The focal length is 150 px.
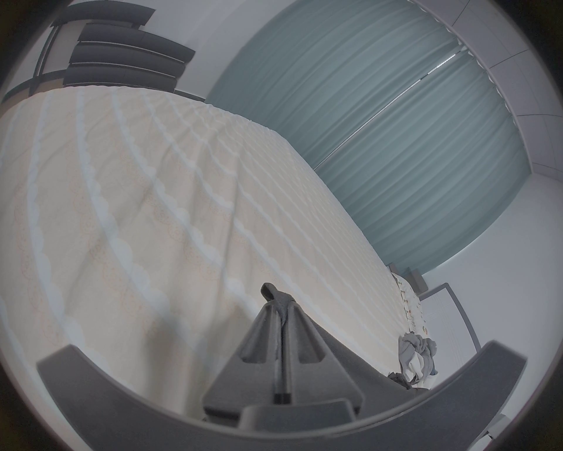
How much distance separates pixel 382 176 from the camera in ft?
3.903

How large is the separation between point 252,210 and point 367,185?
53.35 inches

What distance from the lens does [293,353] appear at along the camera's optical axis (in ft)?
0.169

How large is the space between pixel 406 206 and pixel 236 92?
7.170 feet

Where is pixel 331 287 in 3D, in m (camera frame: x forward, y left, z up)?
(0.322, -0.116, -0.138)

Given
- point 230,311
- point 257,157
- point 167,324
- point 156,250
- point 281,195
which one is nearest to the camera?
point 167,324

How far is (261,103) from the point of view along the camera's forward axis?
1.329 meters

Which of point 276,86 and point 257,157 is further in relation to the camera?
point 276,86

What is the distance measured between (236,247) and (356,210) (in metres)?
1.434

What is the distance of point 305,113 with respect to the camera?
1.232 m

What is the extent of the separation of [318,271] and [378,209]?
1.328 meters

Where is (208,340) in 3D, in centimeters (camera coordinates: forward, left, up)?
(11.1, 6.6, -10.4)

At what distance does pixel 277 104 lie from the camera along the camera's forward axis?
4.202 ft

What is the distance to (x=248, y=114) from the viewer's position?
1425 millimetres

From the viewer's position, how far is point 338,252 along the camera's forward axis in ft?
1.547

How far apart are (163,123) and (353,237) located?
0.874 meters

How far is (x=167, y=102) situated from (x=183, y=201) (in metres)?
0.317

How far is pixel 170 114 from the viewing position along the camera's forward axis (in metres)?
0.246

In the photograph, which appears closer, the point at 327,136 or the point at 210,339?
the point at 210,339

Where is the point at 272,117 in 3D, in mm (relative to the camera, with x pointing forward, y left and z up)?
(1349, 76, 1104)

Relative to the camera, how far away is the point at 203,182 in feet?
0.734

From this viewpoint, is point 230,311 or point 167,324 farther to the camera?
point 230,311

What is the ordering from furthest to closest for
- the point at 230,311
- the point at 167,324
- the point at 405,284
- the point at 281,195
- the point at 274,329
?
the point at 405,284 > the point at 281,195 > the point at 230,311 > the point at 167,324 > the point at 274,329
